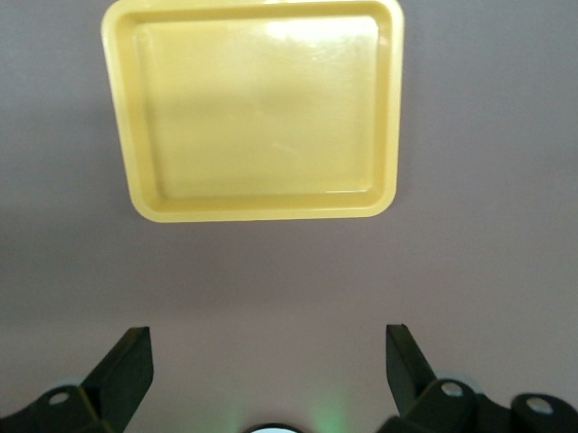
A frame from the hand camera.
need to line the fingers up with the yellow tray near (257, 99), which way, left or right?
left
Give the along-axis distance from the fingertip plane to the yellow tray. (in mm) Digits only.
338
